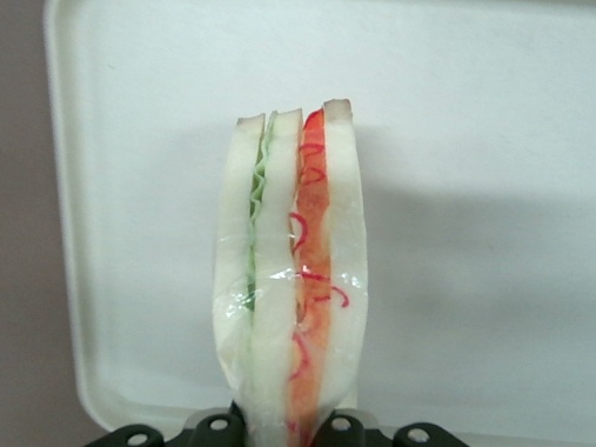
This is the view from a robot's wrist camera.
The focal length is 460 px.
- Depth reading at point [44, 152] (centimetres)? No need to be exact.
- 26 centimetres.
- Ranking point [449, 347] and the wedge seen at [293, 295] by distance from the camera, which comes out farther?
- Point [449, 347].
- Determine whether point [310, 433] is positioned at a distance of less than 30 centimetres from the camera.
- Yes.
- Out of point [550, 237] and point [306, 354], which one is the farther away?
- Point [550, 237].
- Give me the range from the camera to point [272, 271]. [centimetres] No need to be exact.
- 14 centimetres.
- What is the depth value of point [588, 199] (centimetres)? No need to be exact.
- 23 centimetres.
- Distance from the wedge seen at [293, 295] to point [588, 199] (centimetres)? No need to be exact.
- 19 centimetres.
